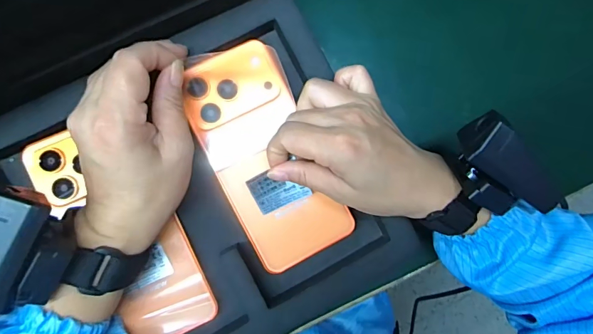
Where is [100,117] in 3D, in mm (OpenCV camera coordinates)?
(-101, -26, 214)

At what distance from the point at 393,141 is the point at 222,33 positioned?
0.142 meters

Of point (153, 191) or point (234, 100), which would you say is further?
point (234, 100)

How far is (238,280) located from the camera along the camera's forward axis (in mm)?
289

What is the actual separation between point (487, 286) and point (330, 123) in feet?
0.502

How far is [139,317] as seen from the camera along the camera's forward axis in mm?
288

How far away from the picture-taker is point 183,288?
29.1cm

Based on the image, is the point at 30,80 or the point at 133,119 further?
the point at 30,80

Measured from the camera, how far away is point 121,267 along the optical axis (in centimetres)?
24.2

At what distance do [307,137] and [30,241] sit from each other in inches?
6.05

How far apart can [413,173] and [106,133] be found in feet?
0.591

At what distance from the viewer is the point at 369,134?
246 mm

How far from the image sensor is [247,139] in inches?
11.76

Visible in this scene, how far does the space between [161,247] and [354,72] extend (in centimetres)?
18.5

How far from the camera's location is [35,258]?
0.688 feet

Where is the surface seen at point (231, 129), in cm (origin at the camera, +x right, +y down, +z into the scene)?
(-4.7, -2.8, 29.7)

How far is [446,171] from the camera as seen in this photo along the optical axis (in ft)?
0.856

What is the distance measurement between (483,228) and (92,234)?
0.242m

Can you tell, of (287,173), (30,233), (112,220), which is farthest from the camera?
(287,173)

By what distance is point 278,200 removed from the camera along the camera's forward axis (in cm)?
29.5

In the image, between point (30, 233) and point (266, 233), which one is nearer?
point (30, 233)

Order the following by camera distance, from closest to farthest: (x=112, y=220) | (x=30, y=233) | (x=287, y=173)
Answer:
1. (x=30, y=233)
2. (x=112, y=220)
3. (x=287, y=173)

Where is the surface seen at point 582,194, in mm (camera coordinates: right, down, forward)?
(897, 85, 1178)
